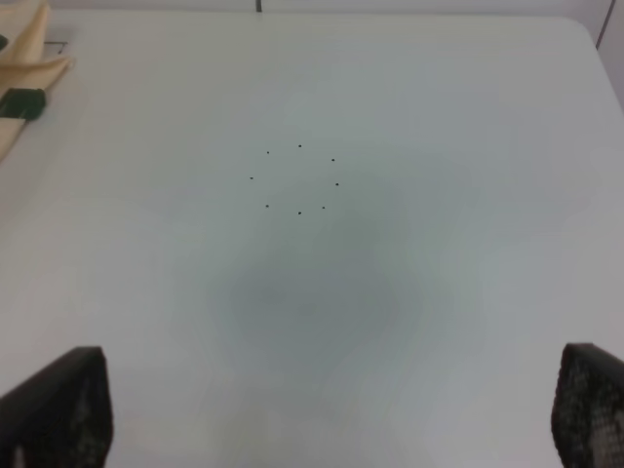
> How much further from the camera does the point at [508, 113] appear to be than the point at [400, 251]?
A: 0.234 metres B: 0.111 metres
B
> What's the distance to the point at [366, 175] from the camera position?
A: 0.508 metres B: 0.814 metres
A
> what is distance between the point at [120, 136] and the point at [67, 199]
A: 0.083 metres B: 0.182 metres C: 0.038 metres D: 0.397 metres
A
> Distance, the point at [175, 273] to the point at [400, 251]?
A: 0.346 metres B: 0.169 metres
B
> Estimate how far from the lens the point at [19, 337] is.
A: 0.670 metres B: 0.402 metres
B
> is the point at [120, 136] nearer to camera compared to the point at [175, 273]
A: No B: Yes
A
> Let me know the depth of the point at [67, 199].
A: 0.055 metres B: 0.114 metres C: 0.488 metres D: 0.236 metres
C
